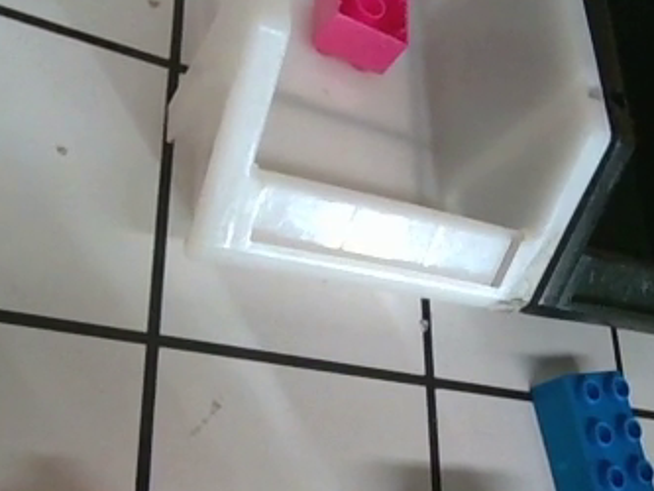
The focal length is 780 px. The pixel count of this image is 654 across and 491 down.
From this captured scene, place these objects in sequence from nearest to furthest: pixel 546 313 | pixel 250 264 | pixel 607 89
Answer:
pixel 250 264
pixel 607 89
pixel 546 313

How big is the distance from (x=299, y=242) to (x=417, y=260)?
41 mm

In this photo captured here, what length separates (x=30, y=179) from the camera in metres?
0.234

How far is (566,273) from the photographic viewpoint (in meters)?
0.266

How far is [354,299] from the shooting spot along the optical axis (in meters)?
0.271

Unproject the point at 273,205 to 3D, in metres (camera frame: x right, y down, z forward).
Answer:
(-0.014, -0.011, 0.219)

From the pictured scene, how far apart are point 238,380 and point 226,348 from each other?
0.010m

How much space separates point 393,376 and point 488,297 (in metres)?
0.042

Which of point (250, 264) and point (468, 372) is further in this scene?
point (468, 372)

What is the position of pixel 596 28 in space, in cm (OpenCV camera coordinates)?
(9.1, -7.3, 26.7)

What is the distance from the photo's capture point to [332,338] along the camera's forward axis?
0.260 metres

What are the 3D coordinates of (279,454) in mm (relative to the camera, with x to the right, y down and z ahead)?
(-14, 64, 234)

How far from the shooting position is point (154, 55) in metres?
0.274

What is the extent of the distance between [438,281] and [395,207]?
0.102 feet

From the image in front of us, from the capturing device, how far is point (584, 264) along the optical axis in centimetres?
26.7

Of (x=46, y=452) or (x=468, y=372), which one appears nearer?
(x=46, y=452)

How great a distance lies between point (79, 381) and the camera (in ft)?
0.705

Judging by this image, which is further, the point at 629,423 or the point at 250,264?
the point at 629,423

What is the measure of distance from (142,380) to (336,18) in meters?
0.148

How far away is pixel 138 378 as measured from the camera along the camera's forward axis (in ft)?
0.733

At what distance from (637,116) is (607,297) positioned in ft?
0.454

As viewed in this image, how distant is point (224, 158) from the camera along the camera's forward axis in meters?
0.207

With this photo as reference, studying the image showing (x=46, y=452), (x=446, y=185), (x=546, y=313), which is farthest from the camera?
(x=446, y=185)
